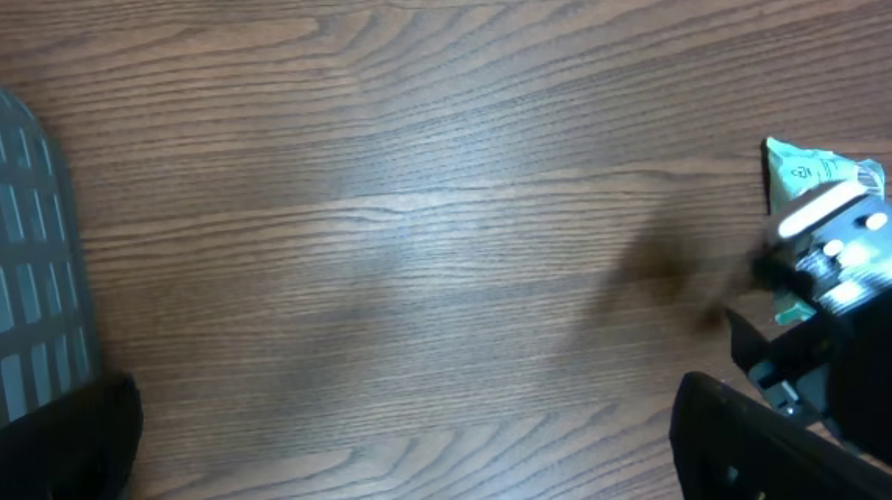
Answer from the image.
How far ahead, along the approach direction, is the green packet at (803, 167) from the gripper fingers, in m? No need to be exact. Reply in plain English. Along where the gripper points, the separation between its tips and the green packet at (803, 167) is 0.28 m.
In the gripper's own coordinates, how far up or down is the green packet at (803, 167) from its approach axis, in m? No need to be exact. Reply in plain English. For the arm to point straight at the green packet at (803, 167), its up/down shift in the gripper's frame is 0.05 m down.
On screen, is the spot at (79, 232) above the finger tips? Yes.
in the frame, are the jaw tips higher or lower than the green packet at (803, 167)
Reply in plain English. The jaw tips are lower in the frame.
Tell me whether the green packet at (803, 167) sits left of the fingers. No.
